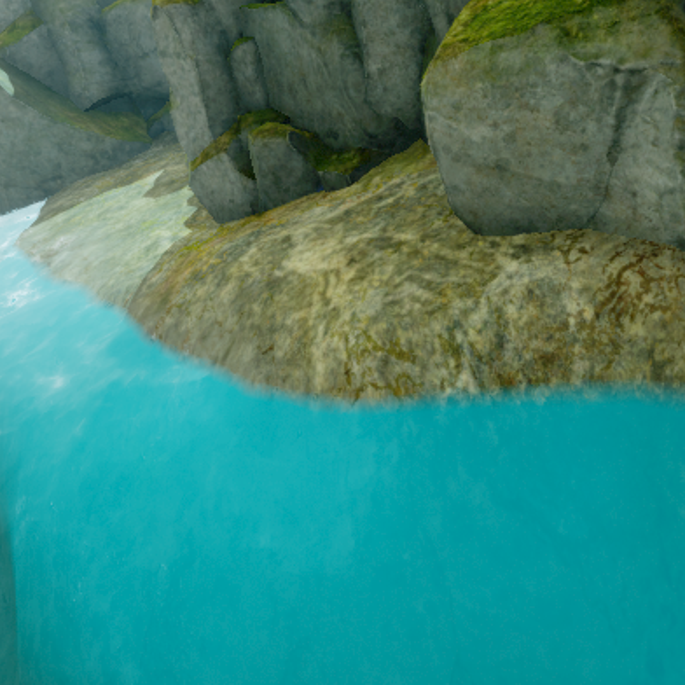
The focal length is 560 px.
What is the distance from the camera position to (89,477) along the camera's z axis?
10.6 metres

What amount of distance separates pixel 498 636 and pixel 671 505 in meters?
2.55

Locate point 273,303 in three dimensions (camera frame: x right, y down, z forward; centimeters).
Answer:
(-103, -66, 894)

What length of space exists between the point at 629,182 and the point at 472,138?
1962 mm

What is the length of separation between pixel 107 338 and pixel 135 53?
1881cm

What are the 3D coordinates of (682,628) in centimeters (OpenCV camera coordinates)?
(359, 298, 576)

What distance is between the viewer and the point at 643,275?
20.1 feet

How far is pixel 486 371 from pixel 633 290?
1979 millimetres

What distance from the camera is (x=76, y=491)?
10.6 meters

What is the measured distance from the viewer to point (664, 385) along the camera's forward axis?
19.3 feet

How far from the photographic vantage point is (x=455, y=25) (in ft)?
22.6

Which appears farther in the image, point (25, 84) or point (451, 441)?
point (25, 84)

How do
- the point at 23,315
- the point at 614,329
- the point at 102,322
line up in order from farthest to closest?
the point at 23,315
the point at 102,322
the point at 614,329

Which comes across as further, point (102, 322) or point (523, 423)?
point (102, 322)

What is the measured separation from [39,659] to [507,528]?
29.2ft

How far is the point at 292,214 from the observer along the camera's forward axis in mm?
11430

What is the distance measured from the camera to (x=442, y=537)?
7046mm

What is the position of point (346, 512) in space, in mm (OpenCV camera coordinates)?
(107, 2168, 7498)

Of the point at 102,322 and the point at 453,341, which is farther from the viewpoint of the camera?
the point at 102,322

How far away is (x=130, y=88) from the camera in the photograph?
86.7 feet

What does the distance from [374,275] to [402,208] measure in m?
1.83

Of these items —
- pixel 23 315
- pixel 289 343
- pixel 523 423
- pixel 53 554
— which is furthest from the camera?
pixel 23 315

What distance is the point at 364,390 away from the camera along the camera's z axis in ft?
24.5
